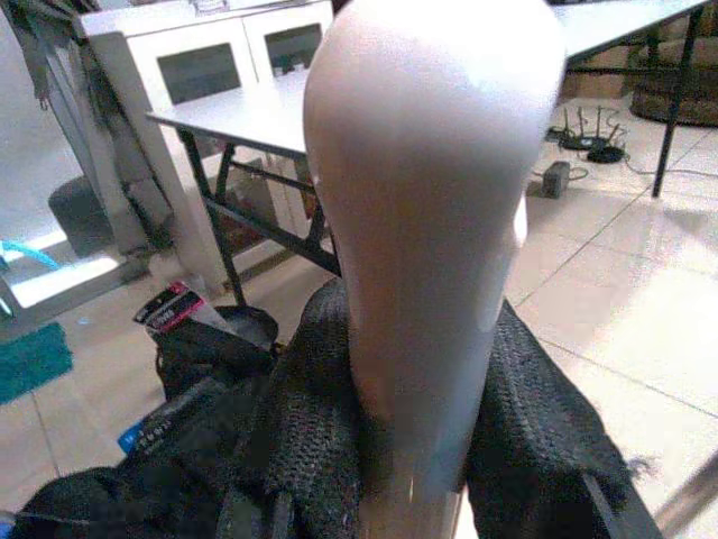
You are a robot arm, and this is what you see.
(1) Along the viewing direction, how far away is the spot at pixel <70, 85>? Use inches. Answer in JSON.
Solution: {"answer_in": 57.6}
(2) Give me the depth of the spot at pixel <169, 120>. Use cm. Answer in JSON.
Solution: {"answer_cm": 94.5}
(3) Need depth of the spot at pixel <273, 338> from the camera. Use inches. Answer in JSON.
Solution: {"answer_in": 43.3}
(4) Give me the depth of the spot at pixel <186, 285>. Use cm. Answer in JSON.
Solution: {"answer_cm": 94.0}
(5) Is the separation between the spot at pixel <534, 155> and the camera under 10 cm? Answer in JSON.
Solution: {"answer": true}
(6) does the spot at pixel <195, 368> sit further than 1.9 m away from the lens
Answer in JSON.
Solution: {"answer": false}
